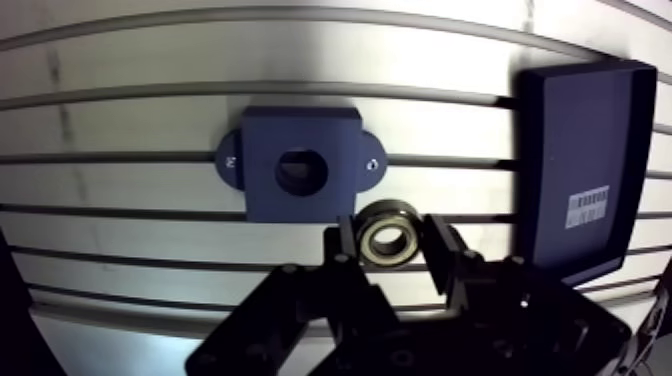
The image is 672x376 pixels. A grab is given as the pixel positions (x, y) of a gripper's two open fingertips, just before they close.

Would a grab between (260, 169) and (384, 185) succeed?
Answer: No

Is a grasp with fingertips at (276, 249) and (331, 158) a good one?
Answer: No

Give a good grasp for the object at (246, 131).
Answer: [[236, 159], [366, 161]]

